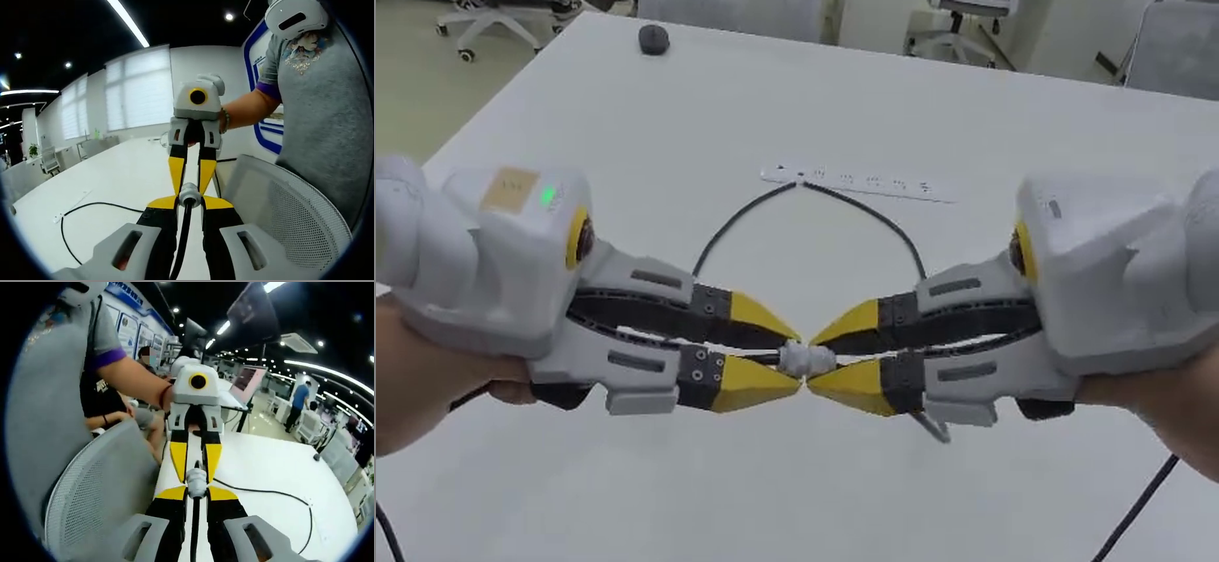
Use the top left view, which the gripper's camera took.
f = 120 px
- Determine the additional camera distance of pixel 245,89 over pixel 176,175.
[1] 216 cm
[2] 114 cm
- 1
- Determine the additional camera distance of pixel 104,114 over pixel 253,180.
[1] 225 cm
[2] 82 cm
[3] 49 cm
[4] 136 cm
- 1
- Where along the depth axis is pixel 164,125, counting from the camera?
[1] 254 cm
[2] 453 cm
[3] 142 cm
- 1
- How far off is pixel 219,66 from whoever took this picture?
[1] 224 cm
[2] 152 cm
- 1
- Judging from the image, how far is pixel 219,66 from pixel 245,89?
[1] 284 cm
[2] 75 cm
[3] 38 cm
[4] 146 cm
- 2
- What's the distance to pixel 236,45 from the camera position?
[1] 85 cm
[2] 208 cm
[3] 133 cm
[4] 54 cm
- 2
